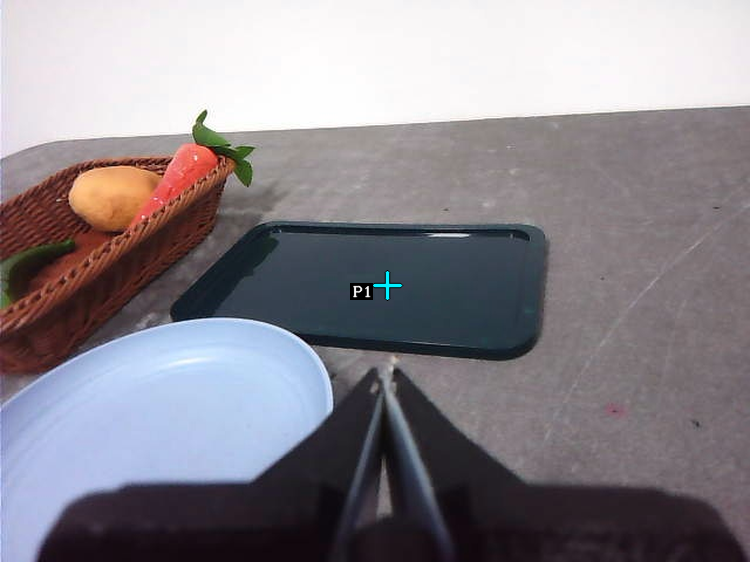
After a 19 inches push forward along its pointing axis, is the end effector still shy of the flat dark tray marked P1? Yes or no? No.
